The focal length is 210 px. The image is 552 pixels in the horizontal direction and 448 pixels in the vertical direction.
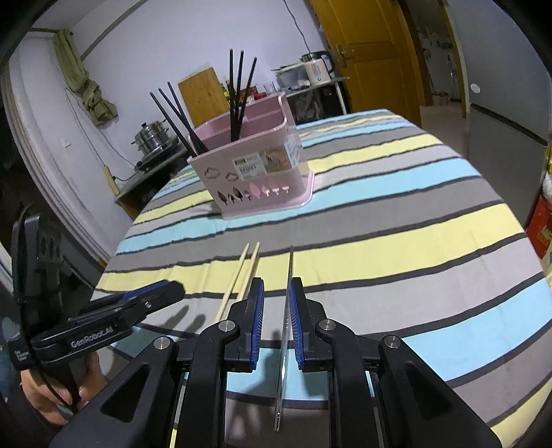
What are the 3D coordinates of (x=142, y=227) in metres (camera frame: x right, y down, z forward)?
(-0.323, -0.010, 0.448)

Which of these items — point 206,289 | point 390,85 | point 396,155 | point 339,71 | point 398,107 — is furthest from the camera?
point 398,107

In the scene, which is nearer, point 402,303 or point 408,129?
point 402,303

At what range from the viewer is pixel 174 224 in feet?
1.241

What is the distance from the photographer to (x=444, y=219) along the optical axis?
0.552 feet

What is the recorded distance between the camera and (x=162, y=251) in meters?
0.331

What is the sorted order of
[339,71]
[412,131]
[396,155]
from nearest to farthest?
[396,155] < [412,131] < [339,71]

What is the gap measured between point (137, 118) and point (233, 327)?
1.910 meters

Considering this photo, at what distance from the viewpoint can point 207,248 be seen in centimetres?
28.7

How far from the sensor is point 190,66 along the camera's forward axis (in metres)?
1.188

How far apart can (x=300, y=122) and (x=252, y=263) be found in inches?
61.74

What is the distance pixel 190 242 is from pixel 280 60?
171.8 centimetres

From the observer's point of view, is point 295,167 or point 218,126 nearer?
point 295,167

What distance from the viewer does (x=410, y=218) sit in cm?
19.0

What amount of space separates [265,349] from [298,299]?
0.304ft

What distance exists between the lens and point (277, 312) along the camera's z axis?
7.15 inches

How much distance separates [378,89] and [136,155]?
2.074 metres

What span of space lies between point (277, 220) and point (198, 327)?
0.528 feet

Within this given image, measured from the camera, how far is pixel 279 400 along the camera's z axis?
0.403 feet

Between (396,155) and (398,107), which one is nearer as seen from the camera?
(396,155)

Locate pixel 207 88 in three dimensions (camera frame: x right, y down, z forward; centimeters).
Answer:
(-51.1, -108.5, 128.6)

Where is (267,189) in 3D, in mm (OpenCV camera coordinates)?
(-10, -56, 276)

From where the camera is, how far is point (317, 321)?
0.267 feet
